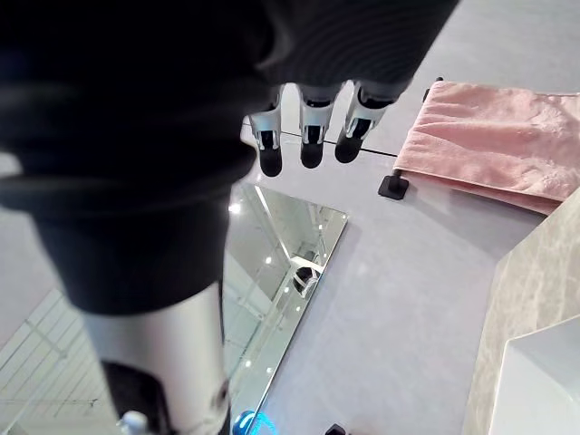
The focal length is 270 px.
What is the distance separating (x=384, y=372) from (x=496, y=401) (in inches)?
6.66

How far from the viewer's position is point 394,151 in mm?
736

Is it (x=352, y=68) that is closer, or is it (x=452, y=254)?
(x=352, y=68)

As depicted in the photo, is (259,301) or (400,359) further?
(259,301)

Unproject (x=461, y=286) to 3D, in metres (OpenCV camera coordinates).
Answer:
(0.334, 0.110, 0.515)

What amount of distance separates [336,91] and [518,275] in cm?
45.1

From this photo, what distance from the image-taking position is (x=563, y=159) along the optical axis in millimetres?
532

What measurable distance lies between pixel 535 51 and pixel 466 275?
79.5 cm

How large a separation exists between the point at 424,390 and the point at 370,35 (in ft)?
1.768

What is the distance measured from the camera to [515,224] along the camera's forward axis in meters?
0.547

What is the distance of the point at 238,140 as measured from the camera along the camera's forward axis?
0.198ft

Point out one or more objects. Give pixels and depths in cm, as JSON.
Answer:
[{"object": "pink towel", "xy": [490, 136], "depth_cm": 60.0}]

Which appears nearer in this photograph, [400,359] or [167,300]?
[167,300]

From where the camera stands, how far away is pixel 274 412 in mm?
489

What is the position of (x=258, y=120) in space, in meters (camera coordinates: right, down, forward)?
(-0.013, -0.057, 0.146)

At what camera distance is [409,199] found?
645 millimetres

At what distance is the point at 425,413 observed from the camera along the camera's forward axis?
434mm

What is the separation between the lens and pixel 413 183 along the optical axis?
66.4 centimetres
